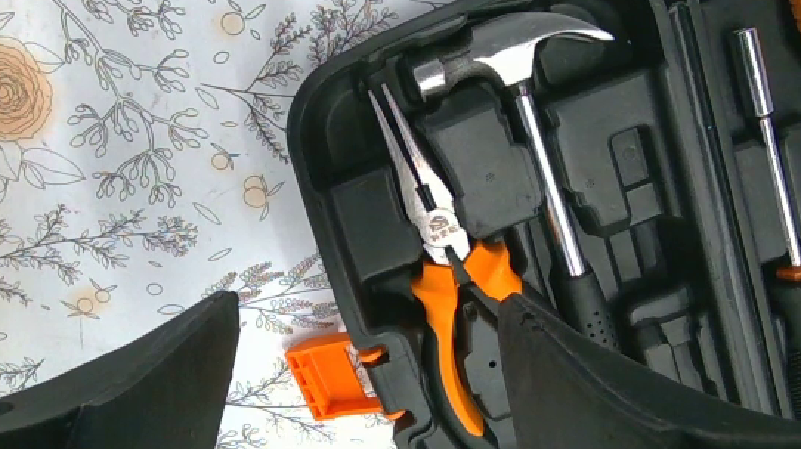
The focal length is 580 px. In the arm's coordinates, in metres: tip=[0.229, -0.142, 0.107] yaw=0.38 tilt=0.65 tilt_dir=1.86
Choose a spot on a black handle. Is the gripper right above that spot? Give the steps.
Black handle: at (581, 303)
Where the gripper would land: (357, 241)
Offset right in the image ≈ 0.092 m
Offset up in the image ≈ -0.029 m
Image right, in the arm's axes = (cos(yaw), sin(yaw)) = (cos(0.38), sin(0.38)) = (0.929, 0.371)
Image up, in the arm's axes = (-sin(yaw), cos(yaw)) = (-0.371, 0.929)
Move = offset right * image right + offset up * image up = 0.092 * (0.929, 0.371) + (-0.029) * (-0.371, 0.929) = (0.096, 0.007) m
Goal = tip + move = (0.229, -0.142) + (0.096, 0.007) = (0.325, -0.135) m
Distance to move = sqrt(0.096^2 + 0.007^2) = 0.096 m
Lined up (within 0.02 m)? 0.096 >= 0.02, so no
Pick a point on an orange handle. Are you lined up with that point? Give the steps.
Orange handle: at (486, 263)
Where the gripper would land: (357, 241)
Offset right in the image ≈ 0.050 m
Offset up in the image ≈ -0.009 m
Image right, in the arm's axes = (cos(yaw), sin(yaw)) = (cos(0.38), sin(0.38)) = (0.929, 0.371)
Image up, in the arm's axes = (-sin(yaw), cos(yaw)) = (-0.371, 0.929)
Move = offset right * image right + offset up * image up = 0.050 * (0.929, 0.371) + (-0.009) * (-0.371, 0.929) = (0.050, 0.010) m
Goal = tip + move = (0.229, -0.142) + (0.050, 0.010) = (0.279, -0.132) m
Distance to move = sqrt(0.050^2 + 0.010^2) = 0.051 m
Lined up (within 0.02 m)? 0.051 >= 0.02, so no
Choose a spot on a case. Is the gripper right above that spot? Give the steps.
Case: at (658, 152)
Where the gripper would land: (357, 241)
Offset right in the image ≈ 0.115 m
Offset up in the image ≈ 0.033 m
Image right, in the arm's axes = (cos(yaw), sin(yaw)) = (cos(0.38), sin(0.38)) = (0.929, 0.371)
Image up, in the arm's axes = (-sin(yaw), cos(yaw)) = (-0.371, 0.929)
Move = offset right * image right + offset up * image up = 0.115 * (0.929, 0.371) + 0.033 * (-0.371, 0.929) = (0.095, 0.073) m
Goal = tip + move = (0.229, -0.142) + (0.095, 0.073) = (0.324, -0.069) m
Distance to move = sqrt(0.095^2 + 0.073^2) = 0.120 m
Lined up (within 0.02 m)? 0.120 >= 0.02, so no
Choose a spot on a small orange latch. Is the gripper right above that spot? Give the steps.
Small orange latch: at (319, 362)
Where the gripper would land: (357, 241)
Offset right in the image ≈ -0.016 m
Offset up in the image ≈ -0.061 m
Image right, in the arm's axes = (cos(yaw), sin(yaw)) = (cos(0.38), sin(0.38)) = (0.929, 0.371)
Image up, in the arm's axes = (-sin(yaw), cos(yaw)) = (-0.371, 0.929)
Move = offset right * image right + offset up * image up = -0.016 * (0.929, 0.371) + (-0.061) * (-0.371, 0.929) = (0.008, -0.063) m
Goal = tip + move = (0.229, -0.142) + (0.008, -0.063) = (0.237, -0.205) m
Distance to move = sqrt(0.008^2 + (-0.063)^2) = 0.064 m
Lined up (within 0.02 m)? 0.064 >= 0.02, so no
